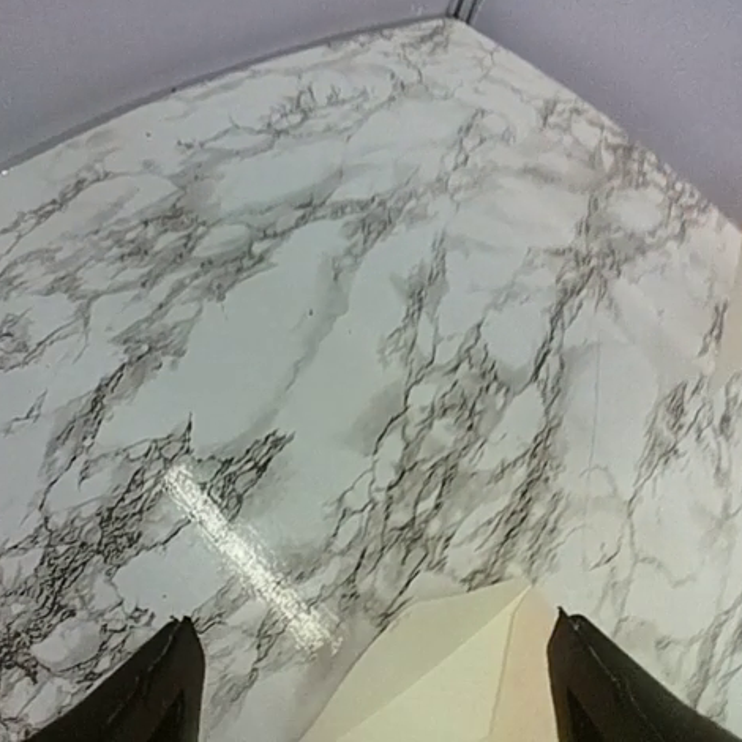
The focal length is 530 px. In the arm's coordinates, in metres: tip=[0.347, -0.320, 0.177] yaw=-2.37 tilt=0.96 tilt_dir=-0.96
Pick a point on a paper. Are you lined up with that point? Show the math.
Paper: at (458, 671)
Spot straight below the gripper: (301, 648)
Error right in the picture ≈ 0.081 m
Error up in the picture ≈ -0.014 m
Picture right, in the arm's axes = (cos(yaw), sin(yaw)) = (cos(-2.37), sin(-2.37)) = (-0.717, -0.697)
Picture up, in the arm's axes = (-sin(yaw), cos(yaw)) = (0.697, -0.717)
Move = error right * picture right + error up * picture up = 0.081 * (-0.717, -0.697) + (-0.014) * (0.697, -0.717) = (-0.068, -0.046) m
Goal = tip + move = (0.347, -0.320) + (-0.068, -0.046) = (0.279, -0.366) m
Distance to move = sqrt((-0.068)^2 + (-0.046)^2) = 0.082 m
Lined up (within 0.02 m)? 0.082 >= 0.02, so no
